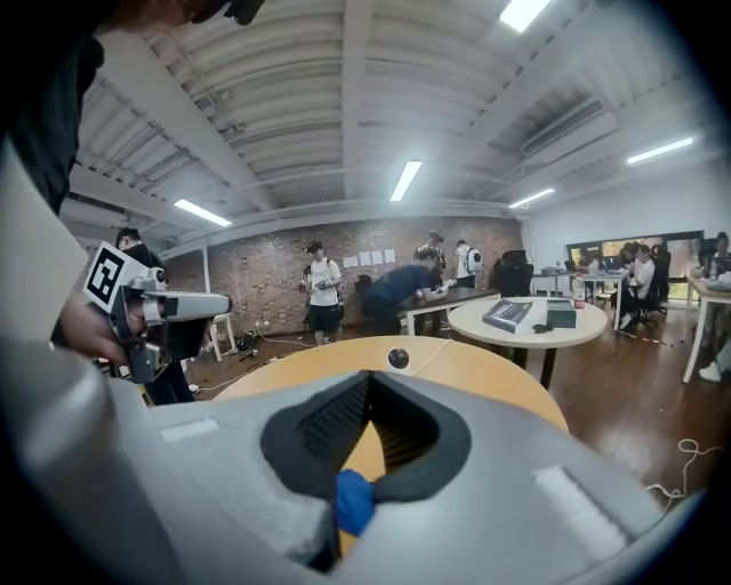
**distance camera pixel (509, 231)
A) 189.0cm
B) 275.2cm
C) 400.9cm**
C)

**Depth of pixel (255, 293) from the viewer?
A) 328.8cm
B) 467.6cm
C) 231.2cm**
A)

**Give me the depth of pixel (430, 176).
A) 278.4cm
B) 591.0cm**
A)

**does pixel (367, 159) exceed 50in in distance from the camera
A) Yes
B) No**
A)

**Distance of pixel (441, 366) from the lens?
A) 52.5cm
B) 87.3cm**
A)

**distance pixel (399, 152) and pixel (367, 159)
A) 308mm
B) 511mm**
B)

